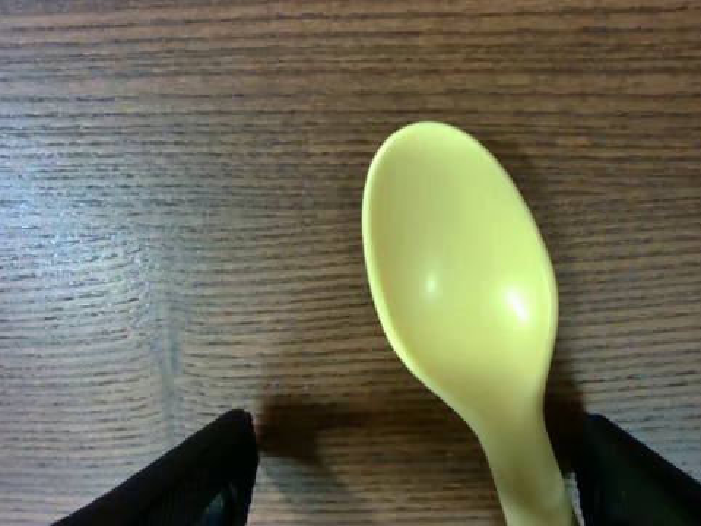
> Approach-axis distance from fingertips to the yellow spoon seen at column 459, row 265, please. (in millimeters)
about 9mm
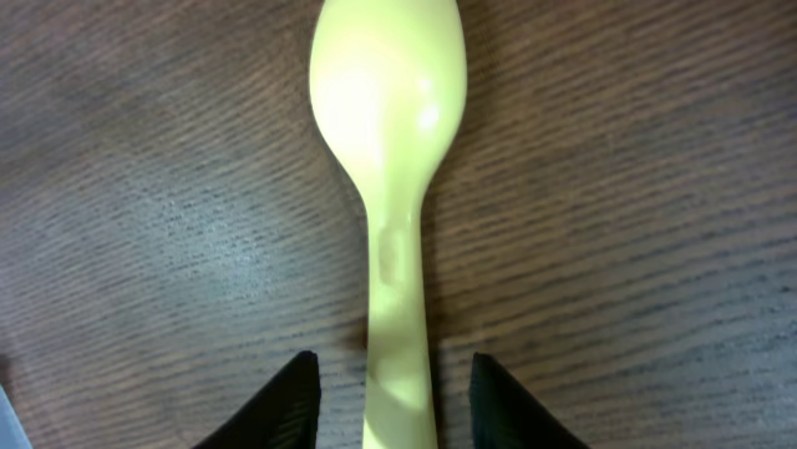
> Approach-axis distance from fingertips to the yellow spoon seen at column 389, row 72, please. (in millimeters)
about 15mm
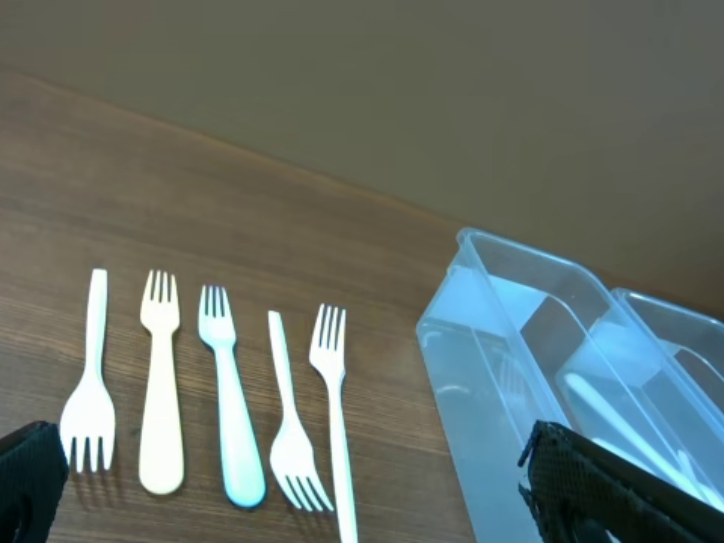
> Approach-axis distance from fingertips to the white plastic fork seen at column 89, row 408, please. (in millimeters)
about 130mm
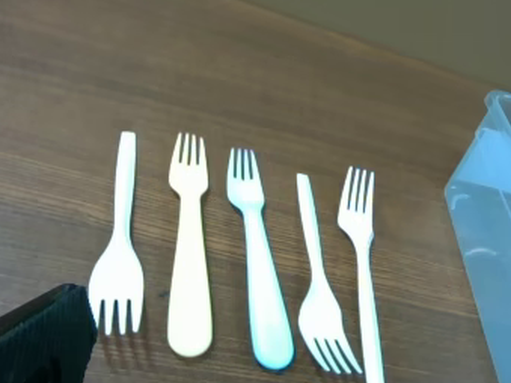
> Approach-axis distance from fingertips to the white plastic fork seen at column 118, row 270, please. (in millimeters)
about 130mm
